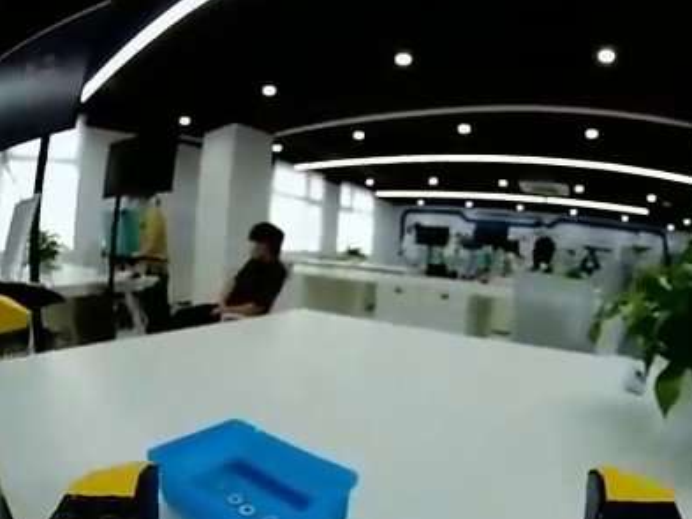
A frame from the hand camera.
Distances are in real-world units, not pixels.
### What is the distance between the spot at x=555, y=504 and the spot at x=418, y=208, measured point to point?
18.2 feet

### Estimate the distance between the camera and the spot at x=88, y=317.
7.6 feet

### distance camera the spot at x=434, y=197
18.1 feet

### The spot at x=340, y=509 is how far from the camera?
0.9 feet

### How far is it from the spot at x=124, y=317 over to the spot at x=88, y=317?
1.3 feet

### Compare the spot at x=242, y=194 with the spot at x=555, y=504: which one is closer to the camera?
The spot at x=555, y=504

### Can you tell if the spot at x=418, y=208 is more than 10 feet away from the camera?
Yes

